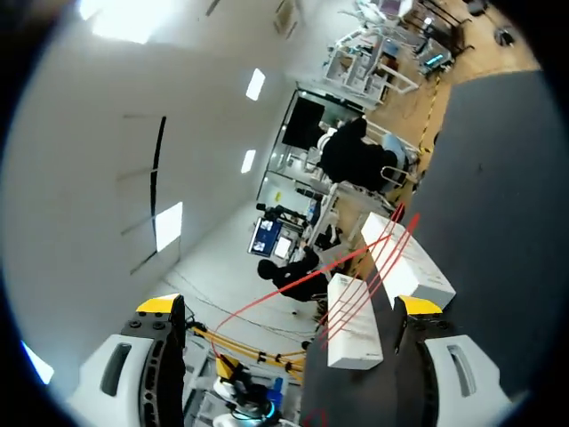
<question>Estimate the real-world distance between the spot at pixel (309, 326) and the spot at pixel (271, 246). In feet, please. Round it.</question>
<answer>5 ft</answer>
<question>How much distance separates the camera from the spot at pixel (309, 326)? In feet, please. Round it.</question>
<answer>9 ft</answer>
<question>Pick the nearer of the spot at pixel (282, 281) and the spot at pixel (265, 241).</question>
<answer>the spot at pixel (282, 281)</answer>
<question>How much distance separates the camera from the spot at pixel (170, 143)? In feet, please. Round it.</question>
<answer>6 ft</answer>
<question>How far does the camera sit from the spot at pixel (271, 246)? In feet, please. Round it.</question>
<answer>9 ft</answer>
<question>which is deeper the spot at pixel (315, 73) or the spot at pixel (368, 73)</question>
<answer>the spot at pixel (315, 73)</answer>
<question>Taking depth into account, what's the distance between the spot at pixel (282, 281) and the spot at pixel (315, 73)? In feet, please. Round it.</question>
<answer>15 ft</answer>
